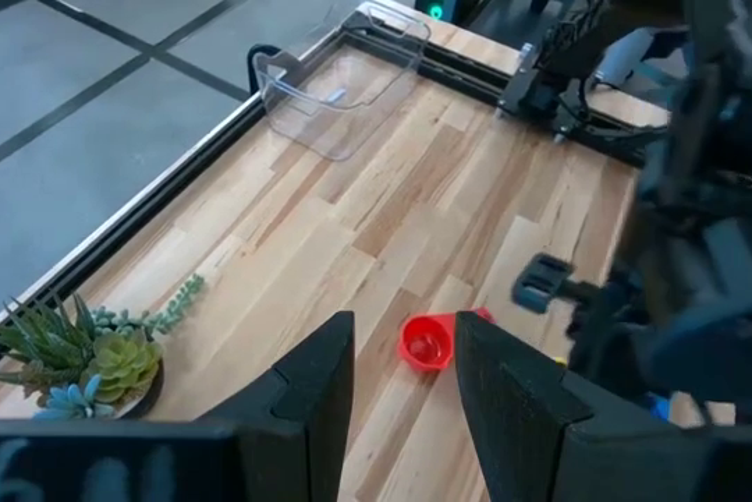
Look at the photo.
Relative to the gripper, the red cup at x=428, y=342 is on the right.
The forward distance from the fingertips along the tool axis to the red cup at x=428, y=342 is 352mm.
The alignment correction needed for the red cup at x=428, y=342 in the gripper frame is 55mm right and 213mm down.
